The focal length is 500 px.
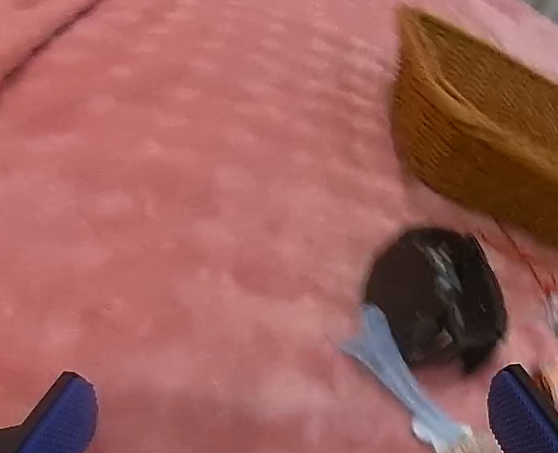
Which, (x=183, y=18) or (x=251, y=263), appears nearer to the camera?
(x=251, y=263)

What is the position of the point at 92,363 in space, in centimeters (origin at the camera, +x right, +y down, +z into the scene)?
(-5.6, 4.1, 13.8)

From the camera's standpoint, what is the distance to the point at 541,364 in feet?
0.686

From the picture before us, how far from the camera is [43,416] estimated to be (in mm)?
86

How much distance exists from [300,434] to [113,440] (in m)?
0.059

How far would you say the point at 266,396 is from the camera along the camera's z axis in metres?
0.154

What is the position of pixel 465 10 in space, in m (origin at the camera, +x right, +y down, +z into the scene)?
(0.317, -0.374, 0.753)

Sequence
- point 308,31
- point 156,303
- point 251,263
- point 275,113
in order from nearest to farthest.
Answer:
1. point 156,303
2. point 251,263
3. point 275,113
4. point 308,31

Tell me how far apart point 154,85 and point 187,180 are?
0.076 metres

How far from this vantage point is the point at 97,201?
0.184 meters

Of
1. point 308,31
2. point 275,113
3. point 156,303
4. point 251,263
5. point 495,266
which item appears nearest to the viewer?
point 156,303

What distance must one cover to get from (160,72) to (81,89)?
0.169 ft

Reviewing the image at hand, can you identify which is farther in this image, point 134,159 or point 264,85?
point 264,85

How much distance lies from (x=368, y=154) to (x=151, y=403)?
0.197 metres

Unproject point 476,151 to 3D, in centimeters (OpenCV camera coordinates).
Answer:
(9.9, -3.8, 23.4)

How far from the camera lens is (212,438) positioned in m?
0.136

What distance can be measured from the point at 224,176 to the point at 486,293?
5.10 inches

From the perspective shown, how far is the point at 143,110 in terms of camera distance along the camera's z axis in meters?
0.235

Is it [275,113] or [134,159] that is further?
[275,113]

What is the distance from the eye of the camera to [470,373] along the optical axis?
18.9 centimetres

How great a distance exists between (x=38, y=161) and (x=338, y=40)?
289 millimetres

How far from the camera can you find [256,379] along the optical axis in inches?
6.18

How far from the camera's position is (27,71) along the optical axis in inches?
8.81
